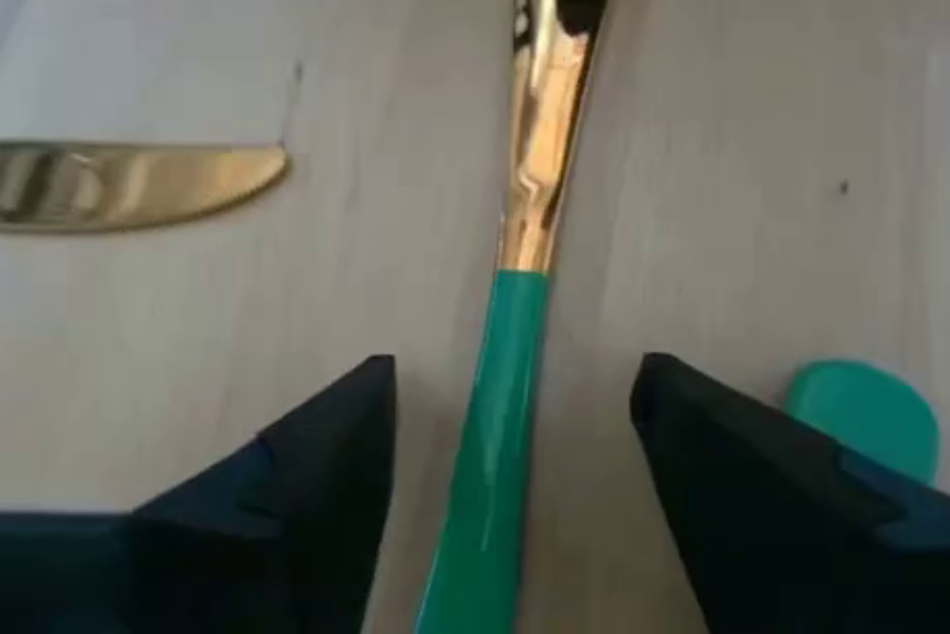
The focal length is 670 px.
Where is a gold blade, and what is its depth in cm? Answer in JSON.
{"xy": [5, 187], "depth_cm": 11.8}
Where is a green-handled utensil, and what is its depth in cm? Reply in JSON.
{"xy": [543, 63], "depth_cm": 9.7}
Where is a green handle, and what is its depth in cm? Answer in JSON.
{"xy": [468, 601], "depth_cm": 8.6}
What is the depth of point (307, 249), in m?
0.100
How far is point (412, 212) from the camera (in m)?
0.098
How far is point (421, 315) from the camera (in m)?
0.095
